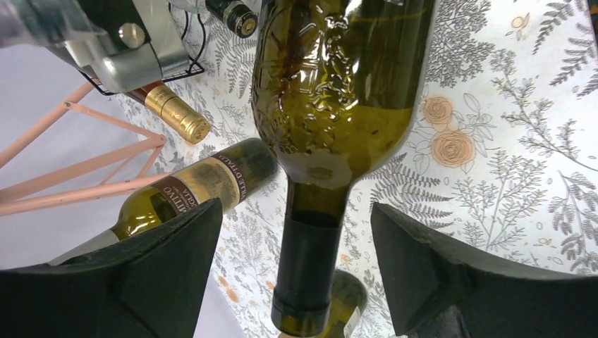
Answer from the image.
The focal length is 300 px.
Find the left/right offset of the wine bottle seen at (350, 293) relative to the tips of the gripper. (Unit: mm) That's 72 mm to the right.
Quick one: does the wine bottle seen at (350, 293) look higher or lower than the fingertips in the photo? In the photo, the wine bottle seen at (350, 293) appears lower than the fingertips.
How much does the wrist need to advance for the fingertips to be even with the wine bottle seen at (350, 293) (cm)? 6.1 cm more.
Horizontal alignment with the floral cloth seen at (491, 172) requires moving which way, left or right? The floral cloth seen at (491, 172)? right.
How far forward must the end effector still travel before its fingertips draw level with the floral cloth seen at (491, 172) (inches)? 4.1 in or so.
